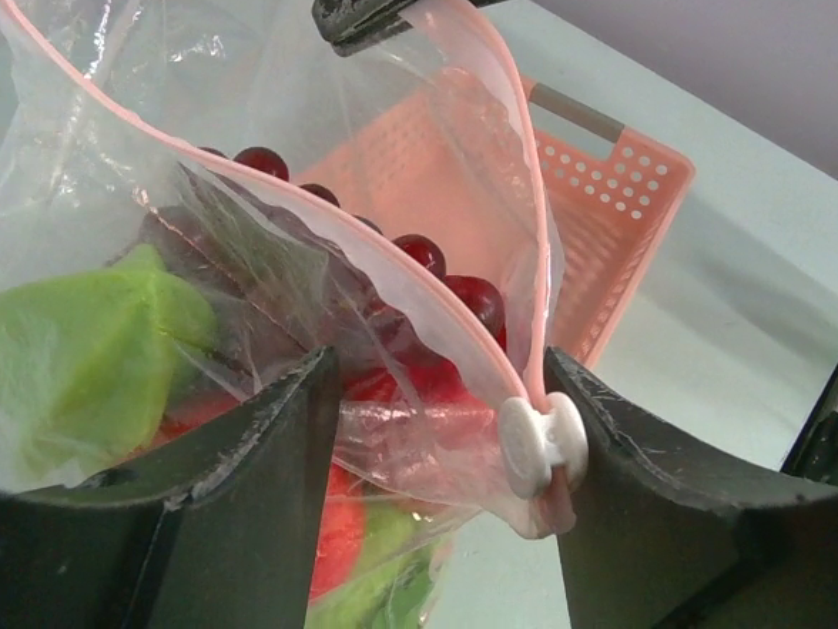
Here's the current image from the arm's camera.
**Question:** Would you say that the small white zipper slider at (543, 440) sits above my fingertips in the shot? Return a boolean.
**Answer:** False.

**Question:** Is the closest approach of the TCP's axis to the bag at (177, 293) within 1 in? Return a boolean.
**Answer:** False

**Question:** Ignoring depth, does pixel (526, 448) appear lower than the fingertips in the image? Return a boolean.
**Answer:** True.

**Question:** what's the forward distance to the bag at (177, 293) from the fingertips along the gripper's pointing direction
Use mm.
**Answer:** 17 mm or so.

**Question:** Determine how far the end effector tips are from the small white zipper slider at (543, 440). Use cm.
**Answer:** Around 5.1 cm to the small white zipper slider at (543, 440).

